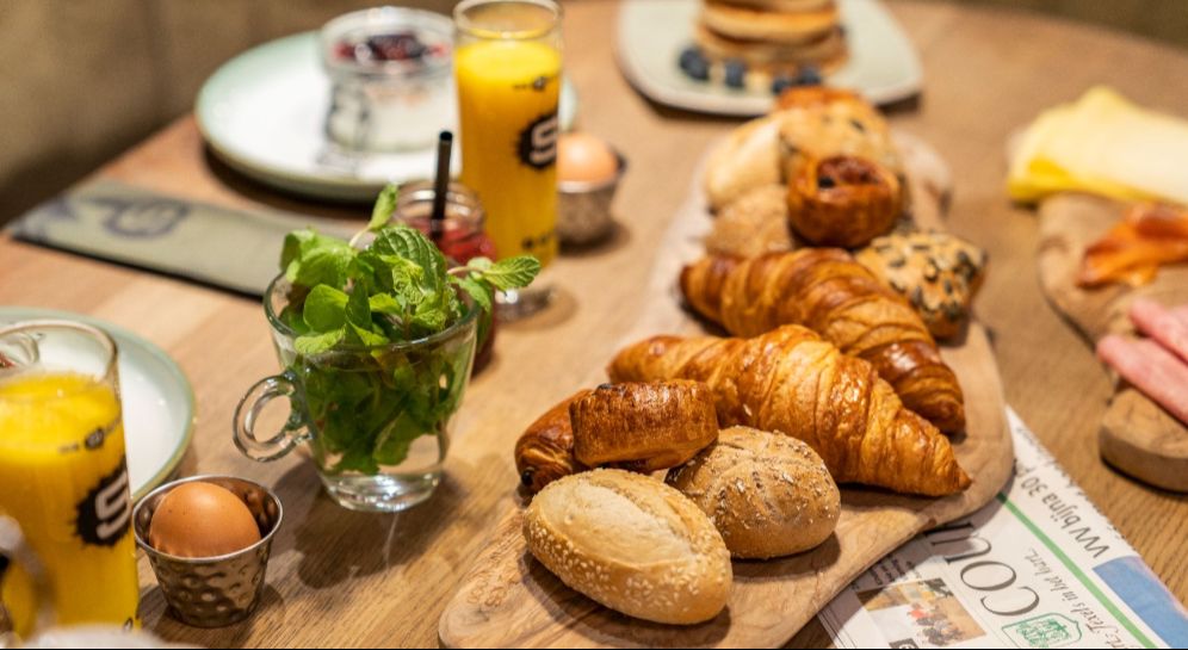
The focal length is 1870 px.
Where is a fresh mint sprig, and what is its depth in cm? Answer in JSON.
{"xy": [381, 317], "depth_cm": 88.7}
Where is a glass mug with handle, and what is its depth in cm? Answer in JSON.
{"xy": [363, 408], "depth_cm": 89.7}
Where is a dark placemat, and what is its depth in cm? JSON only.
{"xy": [168, 234], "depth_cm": 119.4}
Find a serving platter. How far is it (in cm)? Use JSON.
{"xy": [759, 586], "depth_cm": 86.5}
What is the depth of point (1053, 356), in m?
1.134
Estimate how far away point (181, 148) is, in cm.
135.9
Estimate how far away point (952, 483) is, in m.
0.922
